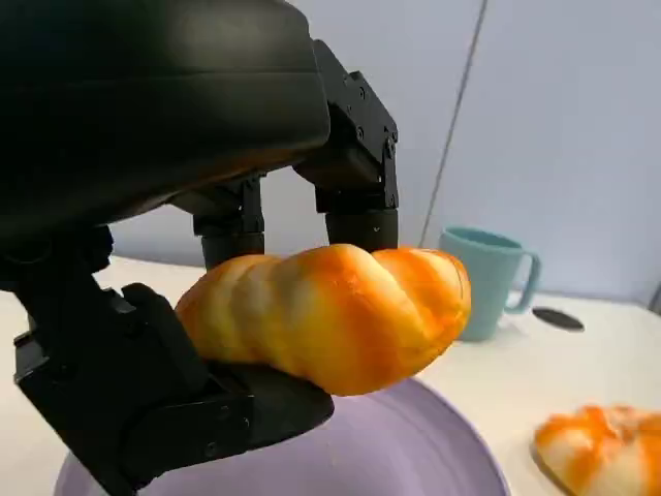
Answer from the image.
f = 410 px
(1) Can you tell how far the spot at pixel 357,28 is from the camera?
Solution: approximately 390 millimetres
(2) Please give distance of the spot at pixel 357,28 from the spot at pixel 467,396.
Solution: approximately 341 millimetres
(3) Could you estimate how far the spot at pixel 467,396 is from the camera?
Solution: approximately 272 millimetres
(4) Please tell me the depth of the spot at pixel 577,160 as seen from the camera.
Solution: approximately 459 millimetres
